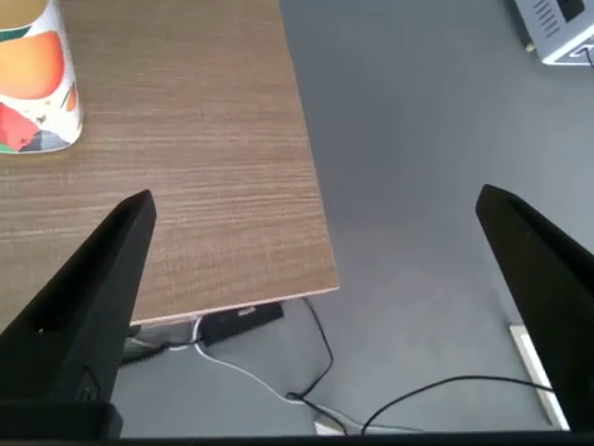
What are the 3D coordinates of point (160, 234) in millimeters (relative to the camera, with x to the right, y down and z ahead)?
(-93, 8, 278)

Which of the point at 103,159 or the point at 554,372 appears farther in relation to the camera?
the point at 103,159

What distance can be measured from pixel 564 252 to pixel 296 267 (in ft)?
0.748

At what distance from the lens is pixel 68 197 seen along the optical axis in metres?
0.261

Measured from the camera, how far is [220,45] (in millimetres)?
333

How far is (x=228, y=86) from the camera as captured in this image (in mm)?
327

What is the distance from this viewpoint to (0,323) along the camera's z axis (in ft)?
0.756

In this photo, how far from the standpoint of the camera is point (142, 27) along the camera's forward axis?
0.312m

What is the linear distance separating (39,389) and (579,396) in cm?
9.9

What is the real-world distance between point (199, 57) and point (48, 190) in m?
0.153

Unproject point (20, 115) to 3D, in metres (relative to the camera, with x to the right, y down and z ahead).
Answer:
(-0.145, -0.057, 0.209)

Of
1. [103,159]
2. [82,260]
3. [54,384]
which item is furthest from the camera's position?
[103,159]

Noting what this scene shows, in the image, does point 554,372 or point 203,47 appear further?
point 203,47

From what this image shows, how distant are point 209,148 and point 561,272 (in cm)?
26.0

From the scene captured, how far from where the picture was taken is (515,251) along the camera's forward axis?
4.16 inches

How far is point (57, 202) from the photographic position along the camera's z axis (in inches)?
10.15

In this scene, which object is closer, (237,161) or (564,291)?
(564,291)

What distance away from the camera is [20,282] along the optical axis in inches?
9.42

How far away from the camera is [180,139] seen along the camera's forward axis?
301 mm

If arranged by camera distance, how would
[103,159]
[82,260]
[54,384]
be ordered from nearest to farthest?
[54,384]
[82,260]
[103,159]

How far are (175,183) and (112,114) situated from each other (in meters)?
0.066

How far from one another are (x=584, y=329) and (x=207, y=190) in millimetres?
253

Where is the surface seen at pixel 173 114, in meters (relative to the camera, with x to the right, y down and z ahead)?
(-0.092, -0.081, 0.303)
